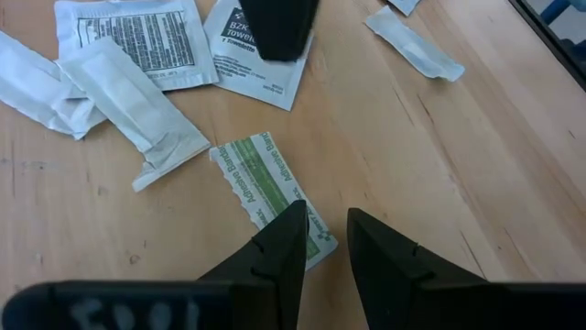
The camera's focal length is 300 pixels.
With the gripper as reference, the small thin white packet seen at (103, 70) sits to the left.
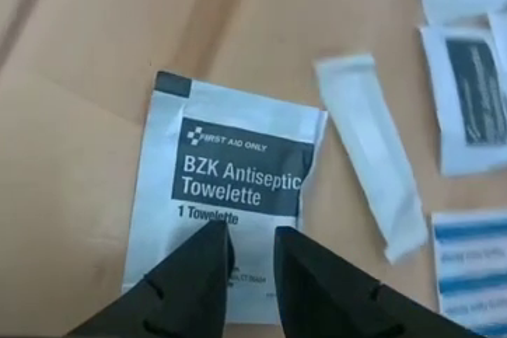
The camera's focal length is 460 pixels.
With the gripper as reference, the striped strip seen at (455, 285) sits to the right.
